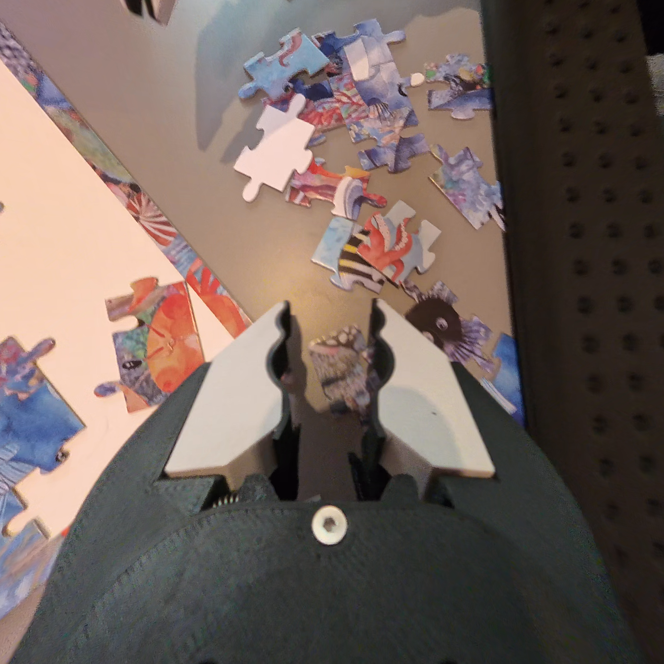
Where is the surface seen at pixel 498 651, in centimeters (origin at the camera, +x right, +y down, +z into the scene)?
(2.2, 4.2, 3.7)

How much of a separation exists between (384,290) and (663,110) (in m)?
0.276

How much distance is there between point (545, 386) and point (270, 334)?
0.154 metres

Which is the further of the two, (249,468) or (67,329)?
(67,329)

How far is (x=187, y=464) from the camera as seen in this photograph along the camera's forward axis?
63mm

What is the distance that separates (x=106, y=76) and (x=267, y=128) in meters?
0.109

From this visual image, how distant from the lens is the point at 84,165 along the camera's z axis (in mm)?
172

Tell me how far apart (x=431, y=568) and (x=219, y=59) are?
0.274 meters

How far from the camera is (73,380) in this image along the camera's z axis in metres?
0.158

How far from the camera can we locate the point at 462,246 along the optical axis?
0.582 feet

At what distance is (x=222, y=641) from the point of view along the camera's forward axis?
0.038m

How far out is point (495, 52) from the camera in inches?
7.25

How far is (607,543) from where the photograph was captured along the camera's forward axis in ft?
0.461

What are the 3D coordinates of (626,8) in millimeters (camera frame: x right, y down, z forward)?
(188, -207, 178)

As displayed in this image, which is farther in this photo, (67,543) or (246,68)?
(246,68)

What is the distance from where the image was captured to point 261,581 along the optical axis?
0.043m

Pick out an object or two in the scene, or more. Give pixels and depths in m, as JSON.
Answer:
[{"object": "dark perforated panel", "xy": [574, 251], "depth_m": 0.157}]

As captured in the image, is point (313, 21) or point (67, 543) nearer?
point (67, 543)
